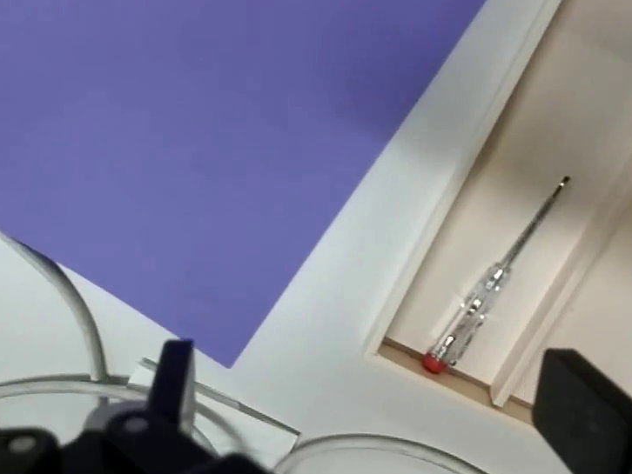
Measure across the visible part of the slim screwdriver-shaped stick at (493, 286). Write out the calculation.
True size ≈ 12.7 cm
Edge pixels: (431, 371), (552, 206)
Size in the image = sqrt((552 - 431)^2 + (371 - 206)^2) = 205 px
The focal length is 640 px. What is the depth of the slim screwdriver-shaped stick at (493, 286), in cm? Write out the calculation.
Distance from the camera = focal length * true size / size in the image = 640 * 12.7 / 205 = 39.6 cm
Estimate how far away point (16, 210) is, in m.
0.437
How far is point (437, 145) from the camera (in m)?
0.387
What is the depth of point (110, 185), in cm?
42.4
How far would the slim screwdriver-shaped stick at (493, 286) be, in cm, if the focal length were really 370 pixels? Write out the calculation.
Distance from the camera = focal length * true size / size in the image = 370 * 12.7 / 205 = 22.9 cm
